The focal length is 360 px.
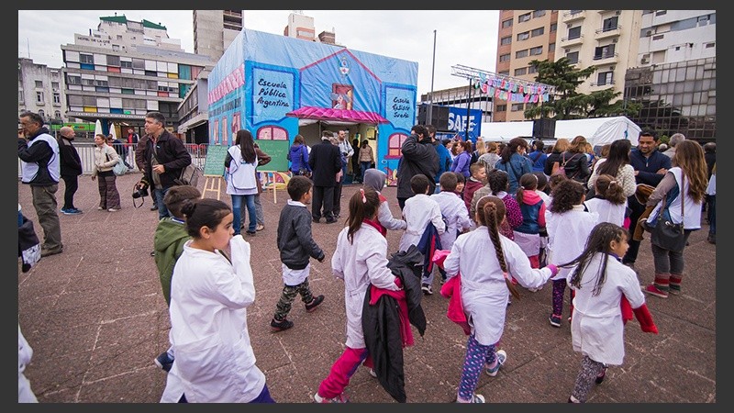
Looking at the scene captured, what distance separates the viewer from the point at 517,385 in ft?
8.06

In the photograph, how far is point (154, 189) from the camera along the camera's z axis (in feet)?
16.7

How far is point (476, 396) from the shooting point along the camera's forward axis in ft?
7.47

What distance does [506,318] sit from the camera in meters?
3.43

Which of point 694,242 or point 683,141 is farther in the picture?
point 694,242

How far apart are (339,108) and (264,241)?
6.76 meters

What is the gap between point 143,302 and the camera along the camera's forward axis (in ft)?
11.6

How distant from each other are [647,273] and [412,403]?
14.2ft

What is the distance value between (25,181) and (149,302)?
8.15ft

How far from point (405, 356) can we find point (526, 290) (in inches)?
81.4

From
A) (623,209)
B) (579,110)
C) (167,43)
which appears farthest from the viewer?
(167,43)

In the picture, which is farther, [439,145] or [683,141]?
[439,145]

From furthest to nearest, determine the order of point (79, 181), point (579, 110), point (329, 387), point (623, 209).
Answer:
point (579, 110)
point (79, 181)
point (623, 209)
point (329, 387)

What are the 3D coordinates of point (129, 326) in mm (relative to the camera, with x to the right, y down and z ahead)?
(-2038, 1029, 3092)

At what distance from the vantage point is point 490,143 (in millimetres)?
6492

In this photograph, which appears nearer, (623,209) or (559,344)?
(559,344)

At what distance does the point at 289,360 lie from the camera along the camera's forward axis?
105 inches

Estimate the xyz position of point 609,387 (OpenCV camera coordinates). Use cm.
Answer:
(165, 123, 245)

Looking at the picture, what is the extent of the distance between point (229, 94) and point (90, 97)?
210 ft

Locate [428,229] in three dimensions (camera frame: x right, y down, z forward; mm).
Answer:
(602, 231, 3549)

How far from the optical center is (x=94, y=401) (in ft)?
7.25

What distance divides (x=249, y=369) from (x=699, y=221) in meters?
4.71

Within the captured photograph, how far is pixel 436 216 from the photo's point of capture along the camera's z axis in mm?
3473
